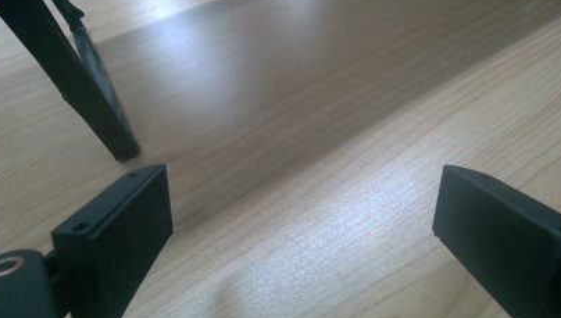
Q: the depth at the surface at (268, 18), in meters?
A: Roughly 0.263 m from the viewpoint.
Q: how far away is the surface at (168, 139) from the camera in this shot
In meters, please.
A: Around 0.180 m.
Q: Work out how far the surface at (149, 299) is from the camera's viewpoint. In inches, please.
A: Estimated at 4.8 in.
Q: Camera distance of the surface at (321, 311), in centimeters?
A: The camera is 11.5 cm from the surface at (321, 311).
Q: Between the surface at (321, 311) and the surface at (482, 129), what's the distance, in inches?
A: The distance is about 5.1 in.
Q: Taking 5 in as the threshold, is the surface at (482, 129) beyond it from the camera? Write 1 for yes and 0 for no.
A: 1
